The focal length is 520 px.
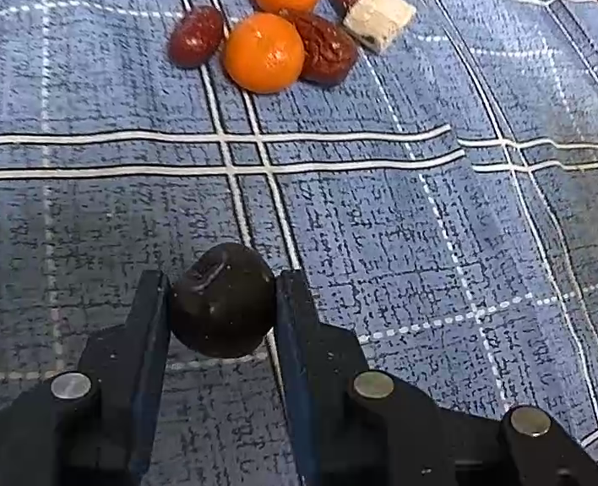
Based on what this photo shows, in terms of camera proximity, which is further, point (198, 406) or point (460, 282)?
point (460, 282)

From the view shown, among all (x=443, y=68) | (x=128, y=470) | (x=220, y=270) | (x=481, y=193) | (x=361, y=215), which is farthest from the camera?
(x=443, y=68)

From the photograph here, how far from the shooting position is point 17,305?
0.474 ft

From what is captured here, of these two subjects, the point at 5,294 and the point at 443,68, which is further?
the point at 443,68

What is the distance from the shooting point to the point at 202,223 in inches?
7.13

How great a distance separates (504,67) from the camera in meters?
0.292

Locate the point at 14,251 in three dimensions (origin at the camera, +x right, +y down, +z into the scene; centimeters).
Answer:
(-9.1, 0.6, 15.1)

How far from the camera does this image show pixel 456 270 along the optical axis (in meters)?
0.211

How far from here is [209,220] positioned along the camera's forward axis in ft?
0.598

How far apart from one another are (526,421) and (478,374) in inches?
5.02

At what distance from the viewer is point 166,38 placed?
0.210m

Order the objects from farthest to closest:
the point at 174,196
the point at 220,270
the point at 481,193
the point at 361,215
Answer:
the point at 481,193 > the point at 361,215 > the point at 174,196 > the point at 220,270

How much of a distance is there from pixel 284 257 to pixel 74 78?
0.108 meters

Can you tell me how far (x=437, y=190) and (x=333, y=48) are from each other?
0.254 ft

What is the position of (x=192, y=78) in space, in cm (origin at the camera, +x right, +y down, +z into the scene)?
(-4.4, -6.8, 20.6)

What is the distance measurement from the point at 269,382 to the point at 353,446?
94 millimetres

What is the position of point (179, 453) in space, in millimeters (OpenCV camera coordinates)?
(-34, 65, 146)

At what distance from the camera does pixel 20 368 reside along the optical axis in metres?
0.138

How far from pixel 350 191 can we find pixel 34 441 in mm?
164

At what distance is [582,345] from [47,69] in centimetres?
26.8

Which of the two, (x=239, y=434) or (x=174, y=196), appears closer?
(x=239, y=434)

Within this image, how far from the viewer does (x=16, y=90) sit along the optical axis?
172 mm

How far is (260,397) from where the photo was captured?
6.39 inches
